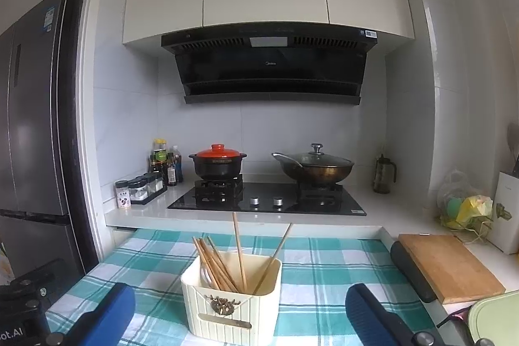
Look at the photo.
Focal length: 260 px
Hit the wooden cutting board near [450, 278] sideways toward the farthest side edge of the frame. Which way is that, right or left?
left
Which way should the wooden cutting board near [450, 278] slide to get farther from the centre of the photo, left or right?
right
